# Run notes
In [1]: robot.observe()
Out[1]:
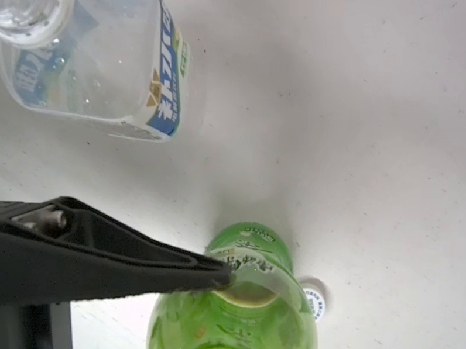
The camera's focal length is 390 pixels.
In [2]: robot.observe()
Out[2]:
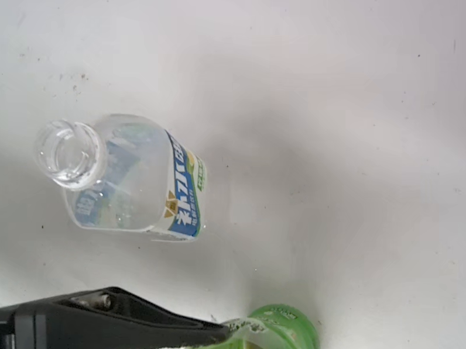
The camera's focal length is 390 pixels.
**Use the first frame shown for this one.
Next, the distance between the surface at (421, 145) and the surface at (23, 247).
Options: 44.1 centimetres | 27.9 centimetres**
27.9 centimetres

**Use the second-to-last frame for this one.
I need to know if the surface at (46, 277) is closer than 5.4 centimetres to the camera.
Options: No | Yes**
No

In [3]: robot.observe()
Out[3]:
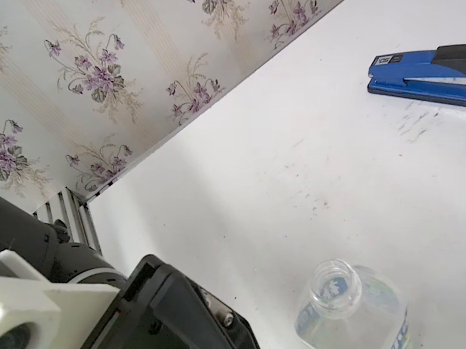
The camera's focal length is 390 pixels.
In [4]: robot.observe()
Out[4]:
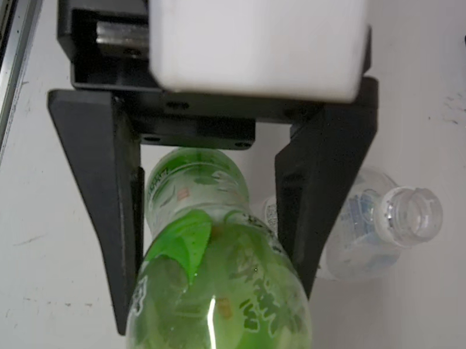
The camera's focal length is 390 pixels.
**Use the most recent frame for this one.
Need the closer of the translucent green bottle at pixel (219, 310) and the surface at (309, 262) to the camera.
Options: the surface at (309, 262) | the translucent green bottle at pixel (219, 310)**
the translucent green bottle at pixel (219, 310)

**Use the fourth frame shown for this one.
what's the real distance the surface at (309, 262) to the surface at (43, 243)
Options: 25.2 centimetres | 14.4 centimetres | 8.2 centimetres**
25.2 centimetres

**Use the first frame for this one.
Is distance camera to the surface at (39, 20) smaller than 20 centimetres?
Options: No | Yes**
Yes

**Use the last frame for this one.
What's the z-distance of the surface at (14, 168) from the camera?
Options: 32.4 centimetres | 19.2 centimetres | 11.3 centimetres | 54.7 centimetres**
32.4 centimetres

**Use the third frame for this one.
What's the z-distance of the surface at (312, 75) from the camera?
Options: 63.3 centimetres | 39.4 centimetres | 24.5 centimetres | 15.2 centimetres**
63.3 centimetres

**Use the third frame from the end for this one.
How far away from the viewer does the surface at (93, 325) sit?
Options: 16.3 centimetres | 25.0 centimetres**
16.3 centimetres

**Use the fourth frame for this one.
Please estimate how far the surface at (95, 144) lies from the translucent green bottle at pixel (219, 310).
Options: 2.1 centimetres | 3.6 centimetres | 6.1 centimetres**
6.1 centimetres

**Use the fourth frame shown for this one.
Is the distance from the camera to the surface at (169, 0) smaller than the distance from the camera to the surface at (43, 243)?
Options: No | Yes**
Yes

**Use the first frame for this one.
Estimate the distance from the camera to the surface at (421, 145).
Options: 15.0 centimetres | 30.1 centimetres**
30.1 centimetres

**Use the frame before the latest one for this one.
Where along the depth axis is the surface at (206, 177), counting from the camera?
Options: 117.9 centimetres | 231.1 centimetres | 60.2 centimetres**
60.2 centimetres

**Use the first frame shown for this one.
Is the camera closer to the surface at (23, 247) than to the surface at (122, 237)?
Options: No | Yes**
Yes

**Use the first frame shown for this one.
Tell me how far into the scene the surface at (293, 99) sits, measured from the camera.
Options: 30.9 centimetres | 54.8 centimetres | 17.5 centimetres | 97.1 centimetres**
30.9 centimetres

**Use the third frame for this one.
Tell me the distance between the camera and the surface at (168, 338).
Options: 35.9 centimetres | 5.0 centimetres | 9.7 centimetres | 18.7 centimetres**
18.7 centimetres

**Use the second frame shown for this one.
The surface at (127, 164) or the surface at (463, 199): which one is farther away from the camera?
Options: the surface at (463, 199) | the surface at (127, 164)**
the surface at (463, 199)

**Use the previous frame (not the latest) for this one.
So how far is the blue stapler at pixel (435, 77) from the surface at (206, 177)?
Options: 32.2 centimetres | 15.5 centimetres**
32.2 centimetres

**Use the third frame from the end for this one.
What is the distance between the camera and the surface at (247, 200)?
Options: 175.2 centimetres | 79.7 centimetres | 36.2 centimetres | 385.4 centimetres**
36.2 centimetres

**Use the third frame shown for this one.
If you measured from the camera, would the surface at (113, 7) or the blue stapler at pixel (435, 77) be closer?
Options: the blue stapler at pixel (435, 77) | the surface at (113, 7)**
the blue stapler at pixel (435, 77)

